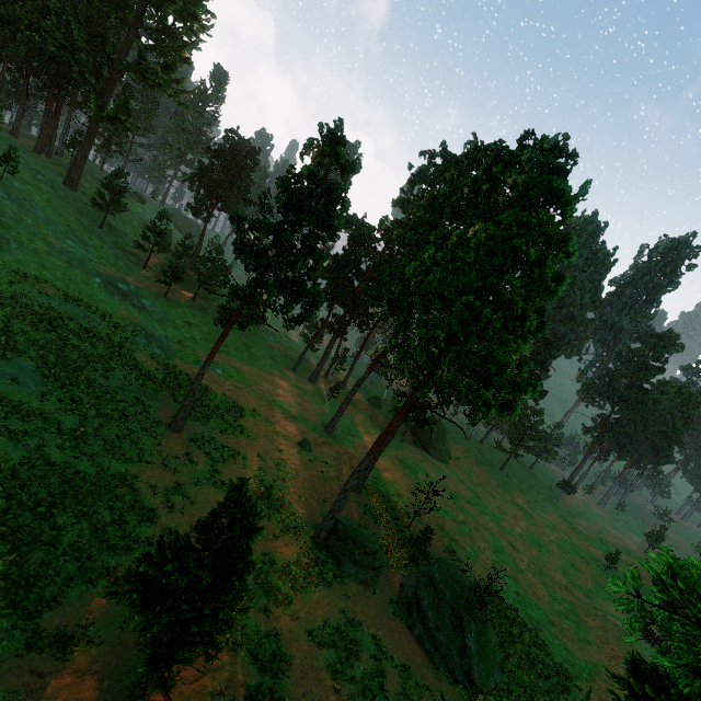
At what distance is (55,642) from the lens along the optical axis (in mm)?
13078

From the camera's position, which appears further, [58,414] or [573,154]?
[573,154]

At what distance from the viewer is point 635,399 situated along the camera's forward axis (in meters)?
62.8

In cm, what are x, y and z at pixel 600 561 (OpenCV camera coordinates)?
(3702, 3119, 5184)

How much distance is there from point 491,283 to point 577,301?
234 feet

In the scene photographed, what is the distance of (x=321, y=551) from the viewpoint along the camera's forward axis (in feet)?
83.0

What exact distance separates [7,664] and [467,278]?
25039mm

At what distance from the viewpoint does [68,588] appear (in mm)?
14758

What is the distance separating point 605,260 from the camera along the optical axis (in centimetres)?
7588

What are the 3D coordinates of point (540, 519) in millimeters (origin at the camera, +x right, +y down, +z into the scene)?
(30074, 26781, 55469)

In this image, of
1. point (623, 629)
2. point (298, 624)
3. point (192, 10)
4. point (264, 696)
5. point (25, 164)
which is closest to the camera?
point (264, 696)

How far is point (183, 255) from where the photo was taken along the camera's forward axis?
144 ft

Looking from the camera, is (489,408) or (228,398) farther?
(228,398)

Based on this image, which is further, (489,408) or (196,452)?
(196,452)

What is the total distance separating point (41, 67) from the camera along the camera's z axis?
5372 centimetres

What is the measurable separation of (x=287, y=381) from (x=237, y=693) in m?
37.2

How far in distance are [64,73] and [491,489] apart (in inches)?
3881

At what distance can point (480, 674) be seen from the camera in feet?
72.1

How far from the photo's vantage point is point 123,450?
22.4 metres

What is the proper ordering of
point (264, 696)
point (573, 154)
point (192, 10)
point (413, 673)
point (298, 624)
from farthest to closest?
point (192, 10), point (573, 154), point (413, 673), point (298, 624), point (264, 696)

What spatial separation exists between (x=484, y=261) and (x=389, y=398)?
51.5m

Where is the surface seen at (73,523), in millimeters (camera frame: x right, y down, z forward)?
(-13155, 8206, 16672)

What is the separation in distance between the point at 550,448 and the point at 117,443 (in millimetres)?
76278
